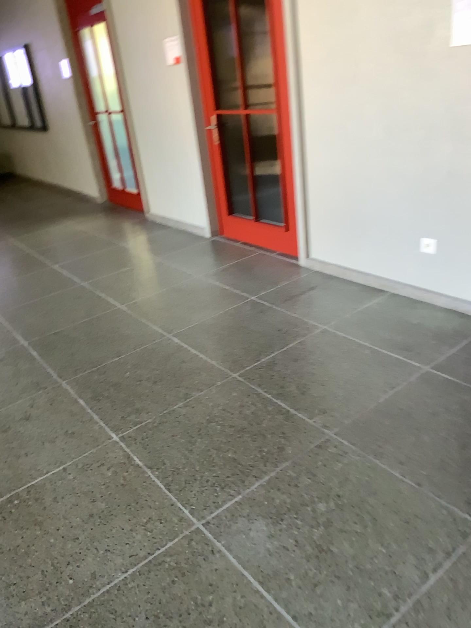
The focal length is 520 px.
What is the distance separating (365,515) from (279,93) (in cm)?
280

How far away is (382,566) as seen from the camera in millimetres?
1615

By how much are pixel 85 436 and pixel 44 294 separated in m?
1.98

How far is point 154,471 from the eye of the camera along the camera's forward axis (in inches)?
83.9

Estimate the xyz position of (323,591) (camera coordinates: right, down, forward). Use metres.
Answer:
(0.27, 0.86, 1.57)

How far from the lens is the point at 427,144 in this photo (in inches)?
112

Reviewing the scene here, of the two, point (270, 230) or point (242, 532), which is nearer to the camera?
point (242, 532)

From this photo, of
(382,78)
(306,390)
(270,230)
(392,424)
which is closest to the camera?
(392,424)

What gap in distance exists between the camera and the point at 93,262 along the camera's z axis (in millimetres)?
4613

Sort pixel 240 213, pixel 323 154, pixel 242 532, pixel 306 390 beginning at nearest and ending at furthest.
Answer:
pixel 242 532
pixel 306 390
pixel 323 154
pixel 240 213

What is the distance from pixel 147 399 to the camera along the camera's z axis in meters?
2.60

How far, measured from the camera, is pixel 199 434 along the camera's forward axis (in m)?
2.31

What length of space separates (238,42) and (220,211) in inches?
54.6

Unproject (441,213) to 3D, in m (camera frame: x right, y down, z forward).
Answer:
(1.17, -0.53, 2.93)

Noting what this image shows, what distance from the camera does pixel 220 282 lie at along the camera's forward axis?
3869 mm

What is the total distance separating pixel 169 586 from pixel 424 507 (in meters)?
0.90

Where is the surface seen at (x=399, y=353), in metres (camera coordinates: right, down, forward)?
(0.86, 0.24, 2.69)

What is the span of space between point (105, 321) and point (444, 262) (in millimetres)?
2172

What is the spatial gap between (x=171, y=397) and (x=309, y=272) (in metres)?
1.67

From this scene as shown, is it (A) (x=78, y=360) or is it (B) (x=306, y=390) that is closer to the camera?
(B) (x=306, y=390)

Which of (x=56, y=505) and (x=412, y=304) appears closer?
(x=56, y=505)

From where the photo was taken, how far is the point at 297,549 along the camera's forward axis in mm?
1708

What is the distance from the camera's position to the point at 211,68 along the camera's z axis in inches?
174
